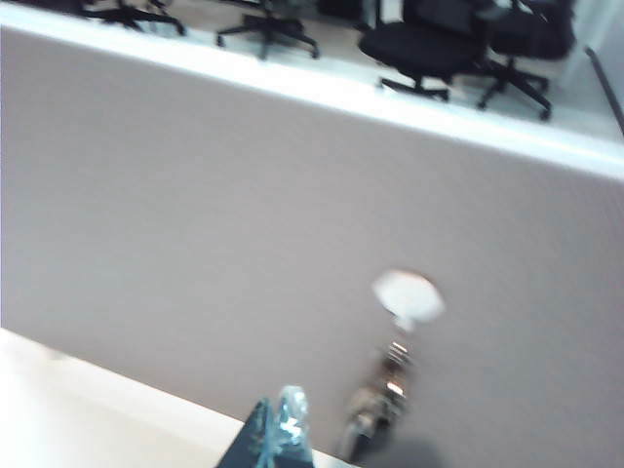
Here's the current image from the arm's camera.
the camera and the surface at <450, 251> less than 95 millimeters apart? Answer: no
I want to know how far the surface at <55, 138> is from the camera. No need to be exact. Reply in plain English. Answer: 238 millimeters from the camera.
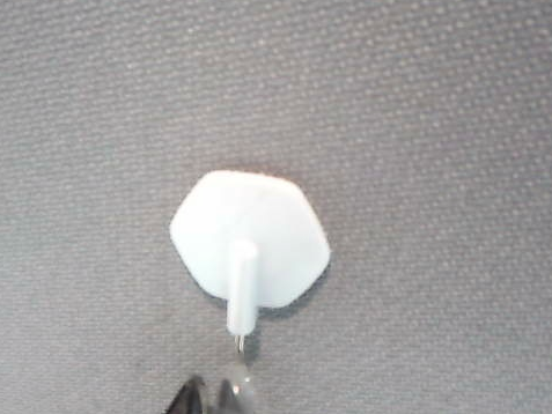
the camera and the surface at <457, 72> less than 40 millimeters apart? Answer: no
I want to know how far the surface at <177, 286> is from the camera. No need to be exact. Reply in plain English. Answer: 134 millimeters from the camera.
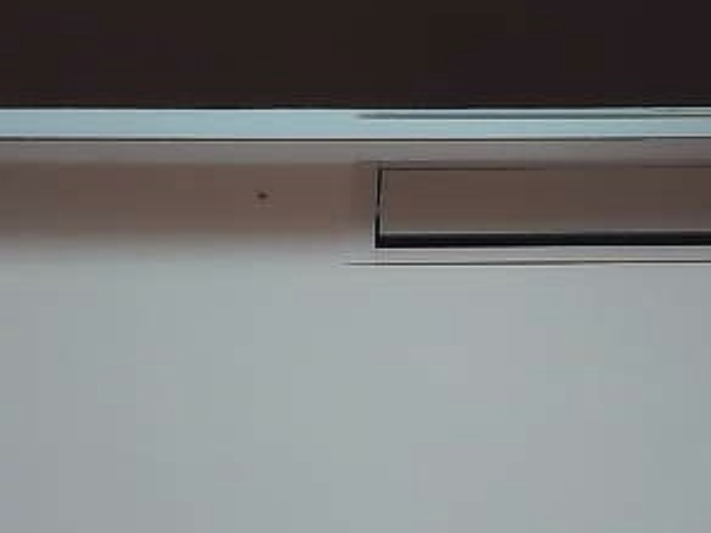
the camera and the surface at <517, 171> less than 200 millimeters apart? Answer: no
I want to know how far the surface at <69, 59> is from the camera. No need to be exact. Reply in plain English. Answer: 605 millimeters from the camera.
